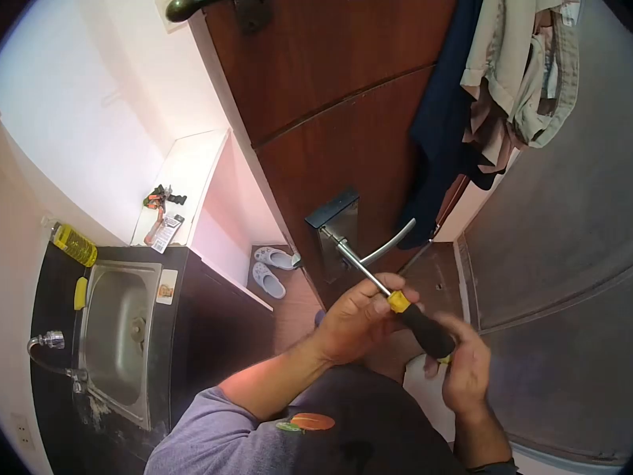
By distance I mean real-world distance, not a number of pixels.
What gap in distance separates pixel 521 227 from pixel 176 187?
1257 millimetres

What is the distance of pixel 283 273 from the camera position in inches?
55.42

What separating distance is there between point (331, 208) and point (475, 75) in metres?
0.259

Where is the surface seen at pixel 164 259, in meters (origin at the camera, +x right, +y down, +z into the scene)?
(-0.377, 0.052, 0.518)

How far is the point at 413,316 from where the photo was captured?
0.229 metres

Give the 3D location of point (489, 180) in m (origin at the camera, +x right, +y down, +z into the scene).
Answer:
(0.514, -0.174, 0.580)

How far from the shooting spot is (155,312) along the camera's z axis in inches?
18.24

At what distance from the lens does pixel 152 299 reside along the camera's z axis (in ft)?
1.565

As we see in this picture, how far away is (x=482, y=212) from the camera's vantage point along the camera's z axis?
101.3 cm

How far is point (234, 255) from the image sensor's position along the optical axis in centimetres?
120.0

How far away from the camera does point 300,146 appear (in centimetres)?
19.8

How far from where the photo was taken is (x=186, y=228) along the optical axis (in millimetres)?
552

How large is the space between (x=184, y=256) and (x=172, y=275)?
0.179ft

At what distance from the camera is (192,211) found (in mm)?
575

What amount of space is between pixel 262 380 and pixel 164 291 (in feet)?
1.170

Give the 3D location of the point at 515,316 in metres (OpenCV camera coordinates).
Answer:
(0.845, 0.333, 0.739)
